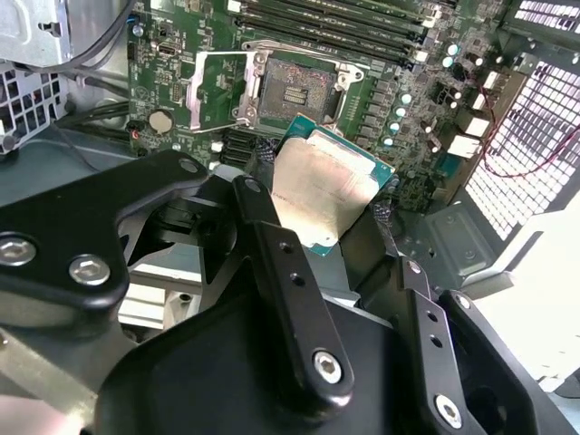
**Question:** Please estimate how far the spot at (433,23) lies from the cpu at (322,186).
**Answer:** About 20.6 cm

**Question:** How far from the camera would you say the spot at (293,105) is?
**Answer:** About 31.4 cm

**Question:** Estimate how far from the lens the spot at (242,342) is.
**Answer:** About 6.7 cm

**Question:** What's the distance to the cpu at (322,186) from the camera position?
**Answer:** About 14.4 cm

**Question:** does the spot at (251,317) sit further than 5 cm away from the lens
(Y/N)
**Answer:** Y

**Question:** Depth of the spot at (61,168) from the viewer?
**Answer:** About 30.5 cm

**Question:** I want the one farther from the camera, the spot at (520,149) or the spot at (84,193).
**Answer:** The spot at (520,149)

**Question:** Say how far the spot at (242,342) is from the spot at (251,317).
**Answer:** About 0.7 cm

